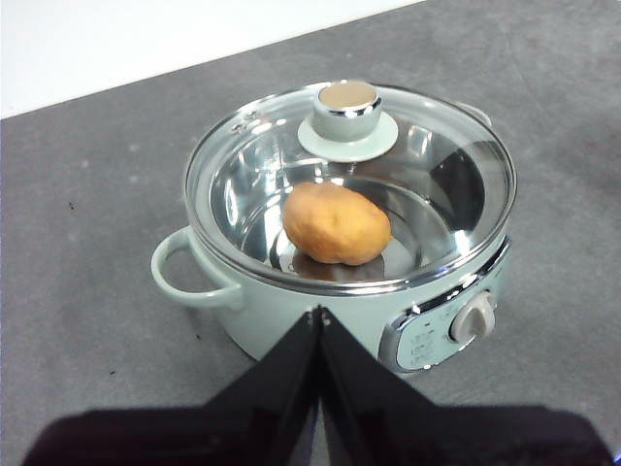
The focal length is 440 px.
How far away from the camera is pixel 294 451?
0.089 meters

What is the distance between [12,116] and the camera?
692 mm

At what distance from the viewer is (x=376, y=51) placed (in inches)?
30.80

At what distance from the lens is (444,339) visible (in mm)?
297

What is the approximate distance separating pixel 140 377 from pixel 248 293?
166mm

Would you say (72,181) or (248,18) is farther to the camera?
(248,18)

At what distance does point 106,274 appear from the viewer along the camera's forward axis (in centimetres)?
45.7

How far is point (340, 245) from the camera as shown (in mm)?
339

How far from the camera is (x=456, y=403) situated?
1.128ft

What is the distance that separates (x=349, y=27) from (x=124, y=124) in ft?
1.552

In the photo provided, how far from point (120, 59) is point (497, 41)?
64.6cm

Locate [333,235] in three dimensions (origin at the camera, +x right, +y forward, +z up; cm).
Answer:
(1.2, 33.8, -0.1)

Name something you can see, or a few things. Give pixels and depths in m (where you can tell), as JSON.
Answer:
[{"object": "seated domed glass lid", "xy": [349, 185]}, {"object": "oval orange-brown potato", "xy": [337, 223], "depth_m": 0.339}]

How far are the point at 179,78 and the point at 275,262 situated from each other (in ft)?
1.688

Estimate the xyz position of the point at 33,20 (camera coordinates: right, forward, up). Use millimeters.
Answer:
(-408, 631, 306)

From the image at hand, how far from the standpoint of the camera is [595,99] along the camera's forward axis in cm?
63.5

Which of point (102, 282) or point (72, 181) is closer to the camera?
point (102, 282)
